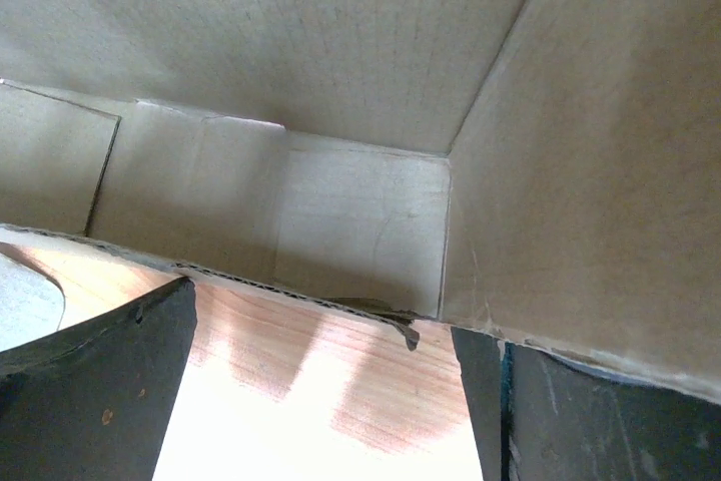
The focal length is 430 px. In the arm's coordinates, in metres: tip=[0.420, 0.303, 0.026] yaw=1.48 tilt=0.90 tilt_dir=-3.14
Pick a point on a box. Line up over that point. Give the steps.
Box: at (225, 119)
Going straight down, the gripper lands at: (323, 288)
Offset right in the picture ≈ -0.036 m
Offset up in the picture ≈ 0.062 m
Picture right, in the arm's axes = (cos(yaw), sin(yaw)) = (cos(1.48), sin(1.48)) = (0.091, 0.996)
Picture up, in the arm's axes = (-sin(yaw), cos(yaw)) = (-0.996, 0.091)
Move = offset right * picture right + offset up * picture up = -0.036 * (0.091, 0.996) + 0.062 * (-0.996, 0.091) = (-0.065, -0.030) m
Target = tip + move = (0.420, 0.303) + (-0.065, -0.030) = (0.355, 0.273) m
Length of the move = sqrt((-0.065)^2 + (-0.030)^2) = 0.072 m
Lined up to begin with (within 0.02 m)? 0.072 >= 0.02, so no
